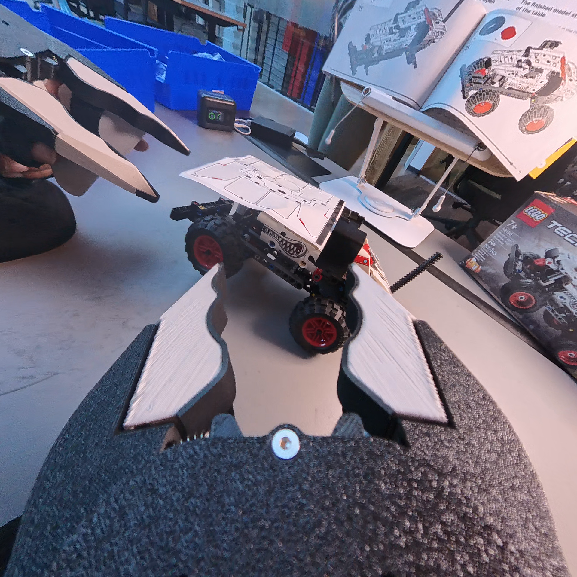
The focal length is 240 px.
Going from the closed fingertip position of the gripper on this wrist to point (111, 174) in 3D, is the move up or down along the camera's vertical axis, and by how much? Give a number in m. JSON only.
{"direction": "up", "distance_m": 0.070}

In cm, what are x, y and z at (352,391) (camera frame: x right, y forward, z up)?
(1.9, 7.1, -3.0)

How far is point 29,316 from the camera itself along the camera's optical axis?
0.185m

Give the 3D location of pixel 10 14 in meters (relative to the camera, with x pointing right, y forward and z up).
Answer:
(-0.197, 0.172, 0.195)

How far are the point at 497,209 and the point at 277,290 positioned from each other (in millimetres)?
2199

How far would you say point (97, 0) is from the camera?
1661mm

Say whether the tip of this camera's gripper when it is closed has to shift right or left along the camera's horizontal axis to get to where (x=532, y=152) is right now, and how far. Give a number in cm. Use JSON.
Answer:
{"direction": "right", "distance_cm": 30.7}

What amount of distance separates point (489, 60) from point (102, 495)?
506 mm

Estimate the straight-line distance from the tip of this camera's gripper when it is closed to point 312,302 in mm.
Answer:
55

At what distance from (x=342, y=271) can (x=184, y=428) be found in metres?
0.139

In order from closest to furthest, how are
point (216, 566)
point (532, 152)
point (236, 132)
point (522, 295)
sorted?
point (216, 566)
point (532, 152)
point (522, 295)
point (236, 132)

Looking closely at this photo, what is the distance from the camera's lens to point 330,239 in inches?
6.75

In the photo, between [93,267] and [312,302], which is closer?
[312,302]

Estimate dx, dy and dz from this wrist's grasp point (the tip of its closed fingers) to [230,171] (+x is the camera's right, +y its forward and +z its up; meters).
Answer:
(-0.047, 0.045, 0.081)

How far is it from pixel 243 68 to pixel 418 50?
1.488 feet

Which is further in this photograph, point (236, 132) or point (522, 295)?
point (236, 132)

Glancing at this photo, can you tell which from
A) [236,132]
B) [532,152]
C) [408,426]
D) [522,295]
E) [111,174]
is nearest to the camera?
[408,426]

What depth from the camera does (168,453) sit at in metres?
0.050

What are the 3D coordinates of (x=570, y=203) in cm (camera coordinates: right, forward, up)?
(39.0, 33.6, 11.8)

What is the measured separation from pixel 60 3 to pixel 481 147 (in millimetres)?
2692

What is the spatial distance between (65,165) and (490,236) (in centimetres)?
53.3

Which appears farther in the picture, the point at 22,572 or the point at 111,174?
the point at 111,174

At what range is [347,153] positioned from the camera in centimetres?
198.9

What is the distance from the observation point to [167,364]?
7.3cm

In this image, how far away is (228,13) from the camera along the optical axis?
14.978ft

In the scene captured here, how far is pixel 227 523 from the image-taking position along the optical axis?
4.1cm

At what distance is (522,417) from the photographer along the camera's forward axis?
25.1 centimetres
